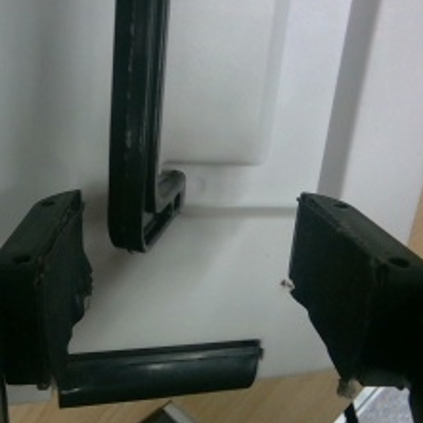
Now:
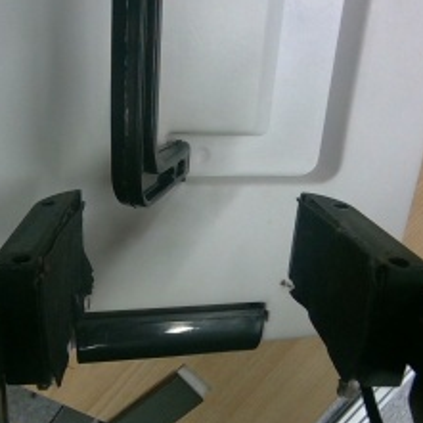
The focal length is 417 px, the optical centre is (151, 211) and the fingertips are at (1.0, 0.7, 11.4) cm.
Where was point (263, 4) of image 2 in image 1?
[265, 29]
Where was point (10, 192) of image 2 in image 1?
out of view
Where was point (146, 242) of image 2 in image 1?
[139, 277]
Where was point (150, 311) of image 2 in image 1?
[141, 351]
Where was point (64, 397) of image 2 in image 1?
out of view
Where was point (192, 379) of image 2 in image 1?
[179, 416]
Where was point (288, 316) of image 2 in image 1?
[283, 353]
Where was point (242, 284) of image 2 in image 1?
[237, 321]
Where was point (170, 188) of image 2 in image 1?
[167, 226]
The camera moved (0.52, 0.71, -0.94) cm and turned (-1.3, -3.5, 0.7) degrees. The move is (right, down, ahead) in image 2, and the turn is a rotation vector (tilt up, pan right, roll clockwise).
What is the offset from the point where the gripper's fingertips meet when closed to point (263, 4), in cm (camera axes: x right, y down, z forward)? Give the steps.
Match in image 1: (265, 29)
Lens distortion: small
Corrected for the turn = (265, 29) rotated by (1.3, 3.5, -0.7) degrees = (292, 12)
Disparity in x = 292 - 263 = 29 px
Pixels from centre = 292 - 151 = 141 px
Depth = (focal length × move right - pixels from centre × move ahead) / disparity = (417 × 0.52 - 141 × (-0.94)) / 29 = (216.84 - (-132.54)) / 29 = 349.38 / 29 = 12.0 cm
Right of the camera = (x - centre x) × depth / focal length = (263 - 151) × 12.0 / 417 = 3.2 cm
Down from the camera = (y - centre y) × depth / focal length = (4 - 211) × 12.0 / 417 = -6.0 cm
Offset = (right, down, depth) - fingertips = (3.2, -6.0, 12.0) - (1.0, 0.7, 11.4) = (2.2, -6.7, 0.6) cm
Is that point where the fingertips would close? no
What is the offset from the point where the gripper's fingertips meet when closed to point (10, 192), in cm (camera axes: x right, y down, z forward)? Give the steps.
Match in image 1: out of view, so can't triangulate
Estimated depth ≈ 12.2 cm
Right of the camera = (x - centre x) × depth / focal length = (10 - 151) × 12.2 / 417 = -4.1 cm
Down from the camera = (y - centre y) × depth / focal length = (192 - 211) × 12.2 / 417 = -0.6 cm
Offset = (right, down, depth) - fingertips = (-4.1, -0.6, 12.2) - (1.0, 0.7, 11.4) = (-5.1, -1.3, 0.8) cm
Is that point where the fingertips would close? no
